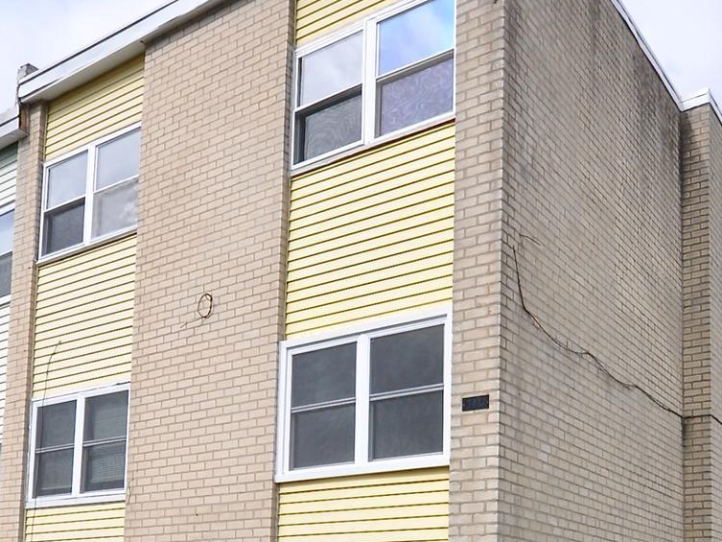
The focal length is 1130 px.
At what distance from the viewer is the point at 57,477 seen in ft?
42.1

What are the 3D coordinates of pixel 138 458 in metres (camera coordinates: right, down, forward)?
(-2.31, 1.95, 11.67)

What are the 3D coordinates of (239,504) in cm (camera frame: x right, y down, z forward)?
(-115, 219, 1048)

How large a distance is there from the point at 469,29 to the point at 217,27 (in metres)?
3.49

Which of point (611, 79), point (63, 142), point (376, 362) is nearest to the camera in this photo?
point (376, 362)

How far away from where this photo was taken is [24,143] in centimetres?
1480

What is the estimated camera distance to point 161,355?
38.7 feet

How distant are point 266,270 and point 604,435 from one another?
145 inches

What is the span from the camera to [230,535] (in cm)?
1043

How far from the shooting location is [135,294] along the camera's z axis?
12.4 m

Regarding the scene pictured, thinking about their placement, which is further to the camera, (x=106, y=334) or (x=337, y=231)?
(x=106, y=334)

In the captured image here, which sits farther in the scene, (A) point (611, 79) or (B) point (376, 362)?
(A) point (611, 79)

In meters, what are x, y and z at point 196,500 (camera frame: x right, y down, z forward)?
(-1.61, 2.24, 10.91)

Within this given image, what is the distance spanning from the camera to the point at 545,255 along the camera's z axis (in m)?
10.1

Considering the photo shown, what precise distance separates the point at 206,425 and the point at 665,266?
18.9 ft

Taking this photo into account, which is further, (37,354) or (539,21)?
(37,354)

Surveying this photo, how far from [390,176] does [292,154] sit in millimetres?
1317

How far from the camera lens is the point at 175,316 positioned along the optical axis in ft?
38.8

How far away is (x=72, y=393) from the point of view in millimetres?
12943

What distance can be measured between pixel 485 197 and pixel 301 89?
114 inches

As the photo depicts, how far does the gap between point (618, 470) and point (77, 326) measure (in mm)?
6377

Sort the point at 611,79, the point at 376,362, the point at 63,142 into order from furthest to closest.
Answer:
the point at 63,142
the point at 611,79
the point at 376,362

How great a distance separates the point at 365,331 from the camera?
10107 millimetres
